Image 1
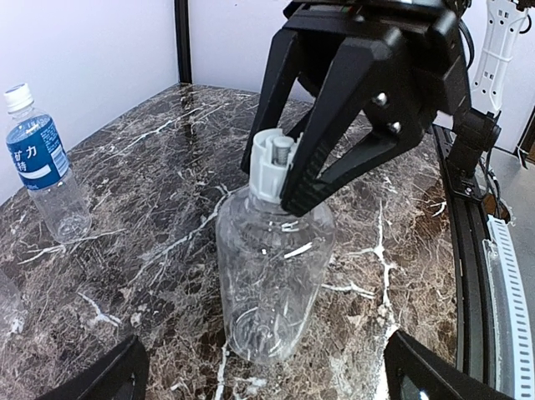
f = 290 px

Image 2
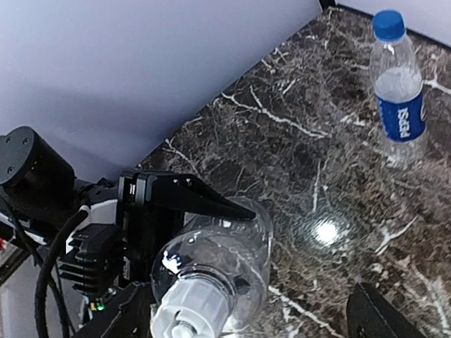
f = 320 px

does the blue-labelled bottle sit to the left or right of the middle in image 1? left
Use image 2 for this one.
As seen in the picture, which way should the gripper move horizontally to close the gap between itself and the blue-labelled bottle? right
